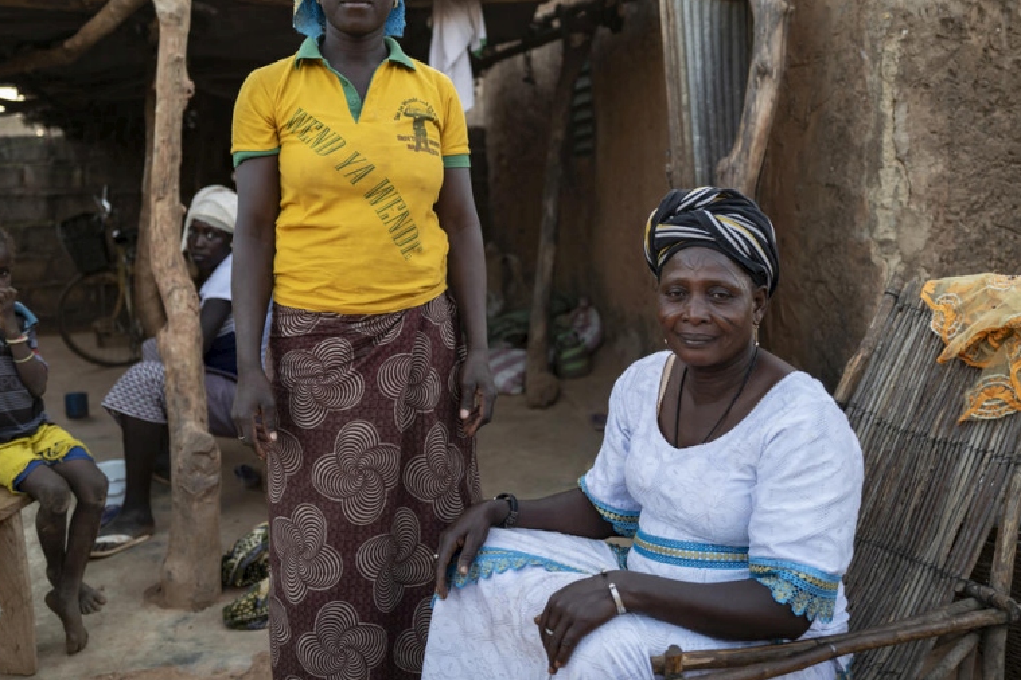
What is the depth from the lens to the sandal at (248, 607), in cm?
318.4
